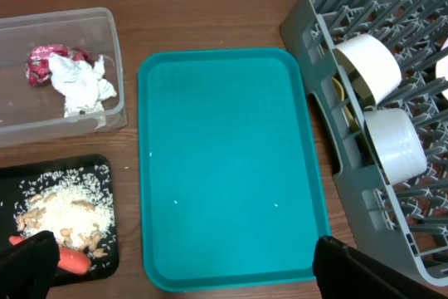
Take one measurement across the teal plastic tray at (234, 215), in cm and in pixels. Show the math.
True size ≈ 30.3 cm
Edges: (140, 173), (317, 163)
Apparent size = √((317 - 140)² + (173 - 163)²) = 177 px
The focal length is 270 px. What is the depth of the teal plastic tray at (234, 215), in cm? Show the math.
Depth = focal length × true size / apparent size = 270 × 30.3 / 177 = 46.2 cm
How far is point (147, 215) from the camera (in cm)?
43.8
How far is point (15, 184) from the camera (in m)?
0.451
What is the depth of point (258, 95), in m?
0.503
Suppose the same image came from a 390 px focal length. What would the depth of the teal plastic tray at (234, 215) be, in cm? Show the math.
Depth = focal length × true size / apparent size = 390 × 30.3 / 177 = 66.8 cm
